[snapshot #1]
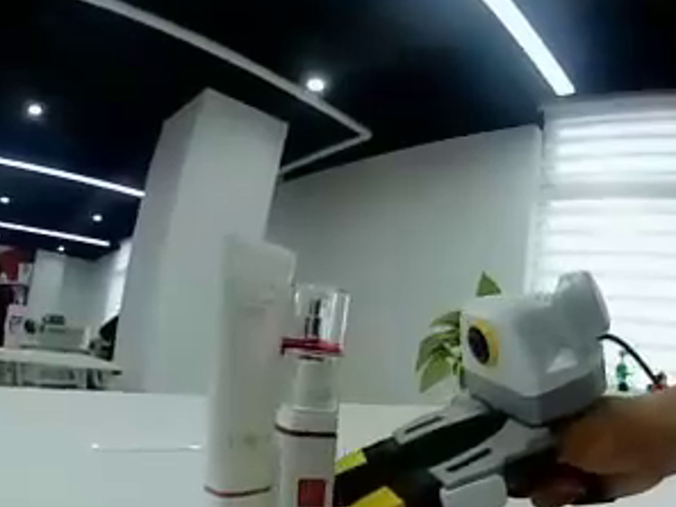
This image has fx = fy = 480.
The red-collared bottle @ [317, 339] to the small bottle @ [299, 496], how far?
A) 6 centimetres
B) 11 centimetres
B) 11 centimetres
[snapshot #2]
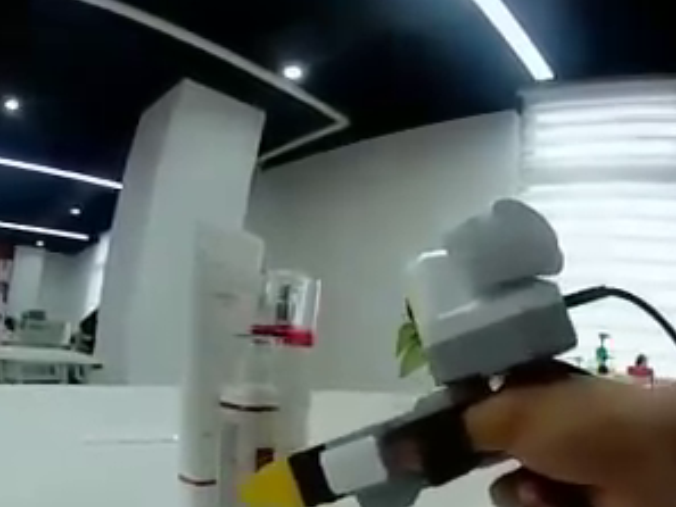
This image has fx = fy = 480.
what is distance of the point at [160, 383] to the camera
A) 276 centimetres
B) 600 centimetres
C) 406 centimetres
A) 276 centimetres
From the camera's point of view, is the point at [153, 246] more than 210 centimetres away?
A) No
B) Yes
B) Yes
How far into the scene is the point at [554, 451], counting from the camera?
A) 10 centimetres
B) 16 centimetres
B) 16 centimetres
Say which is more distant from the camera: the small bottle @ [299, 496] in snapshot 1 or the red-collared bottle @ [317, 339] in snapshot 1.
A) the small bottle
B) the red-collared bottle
B) the red-collared bottle
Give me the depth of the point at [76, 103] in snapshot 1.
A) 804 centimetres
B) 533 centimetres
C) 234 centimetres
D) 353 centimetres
D) 353 centimetres
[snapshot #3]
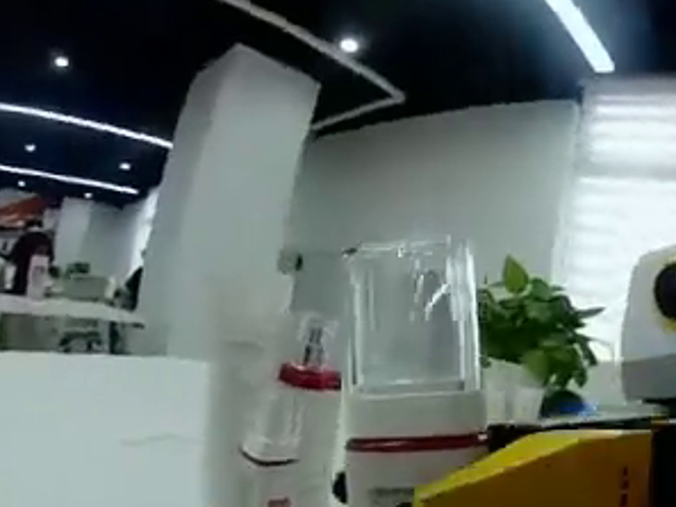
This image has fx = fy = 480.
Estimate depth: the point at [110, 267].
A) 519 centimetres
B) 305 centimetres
A) 519 centimetres
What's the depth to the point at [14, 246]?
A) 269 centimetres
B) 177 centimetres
A) 269 centimetres
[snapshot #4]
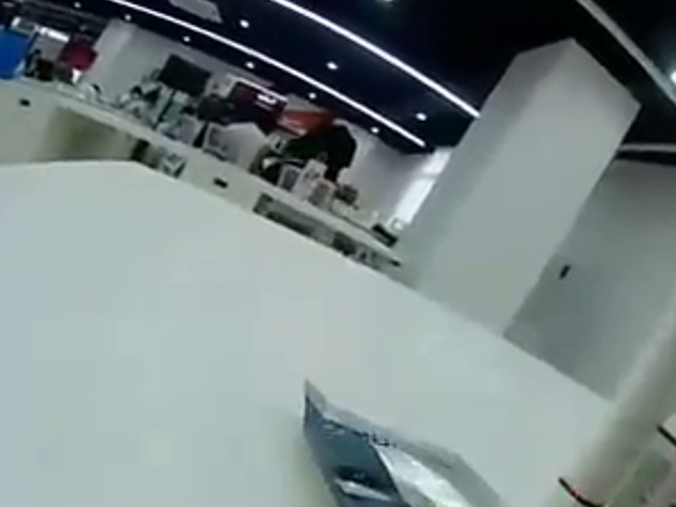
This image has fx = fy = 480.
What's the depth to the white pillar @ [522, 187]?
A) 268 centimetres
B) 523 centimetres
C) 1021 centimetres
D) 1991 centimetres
A) 268 centimetres
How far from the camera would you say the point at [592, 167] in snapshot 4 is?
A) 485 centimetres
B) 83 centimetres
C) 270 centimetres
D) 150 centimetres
C) 270 centimetres
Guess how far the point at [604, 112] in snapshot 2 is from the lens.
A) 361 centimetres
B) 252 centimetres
B) 252 centimetres
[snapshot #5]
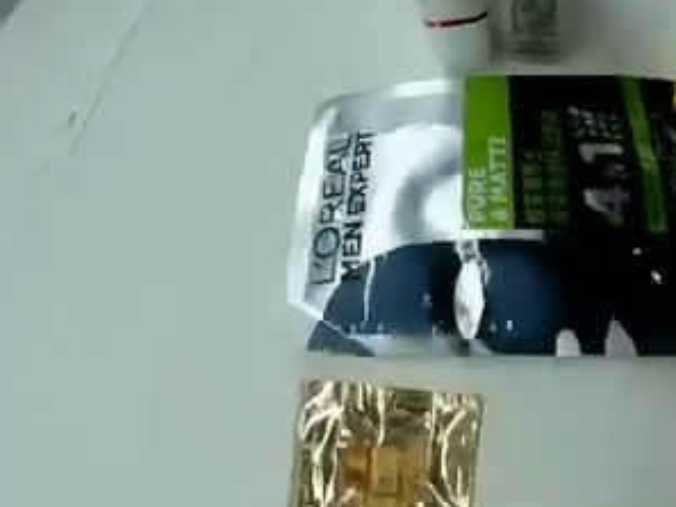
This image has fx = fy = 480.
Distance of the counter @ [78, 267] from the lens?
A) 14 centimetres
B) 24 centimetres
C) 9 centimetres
B) 24 centimetres
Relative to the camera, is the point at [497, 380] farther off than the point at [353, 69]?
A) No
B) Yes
A) No
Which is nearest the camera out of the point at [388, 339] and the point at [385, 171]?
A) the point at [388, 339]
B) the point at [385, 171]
A) the point at [388, 339]
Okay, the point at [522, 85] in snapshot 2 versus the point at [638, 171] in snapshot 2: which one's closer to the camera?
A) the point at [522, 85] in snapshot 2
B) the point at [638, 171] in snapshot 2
B) the point at [638, 171] in snapshot 2
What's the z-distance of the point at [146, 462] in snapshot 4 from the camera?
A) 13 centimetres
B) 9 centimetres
A) 13 centimetres
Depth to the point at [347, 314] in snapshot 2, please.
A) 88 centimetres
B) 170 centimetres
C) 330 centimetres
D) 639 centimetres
C) 330 centimetres
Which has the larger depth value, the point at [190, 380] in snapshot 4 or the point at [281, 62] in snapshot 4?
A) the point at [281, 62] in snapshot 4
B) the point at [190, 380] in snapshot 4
A) the point at [281, 62] in snapshot 4
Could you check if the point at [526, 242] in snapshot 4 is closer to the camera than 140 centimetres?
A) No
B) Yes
A) No
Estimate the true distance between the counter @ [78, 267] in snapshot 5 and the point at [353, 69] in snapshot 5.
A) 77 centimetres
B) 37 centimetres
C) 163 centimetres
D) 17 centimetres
D) 17 centimetres
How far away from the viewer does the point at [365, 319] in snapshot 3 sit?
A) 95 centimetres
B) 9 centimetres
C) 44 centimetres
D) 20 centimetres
B) 9 centimetres
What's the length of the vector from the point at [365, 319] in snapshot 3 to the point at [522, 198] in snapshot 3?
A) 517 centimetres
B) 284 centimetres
B) 284 centimetres
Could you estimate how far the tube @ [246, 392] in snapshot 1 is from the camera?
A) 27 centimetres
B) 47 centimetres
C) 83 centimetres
A) 27 centimetres
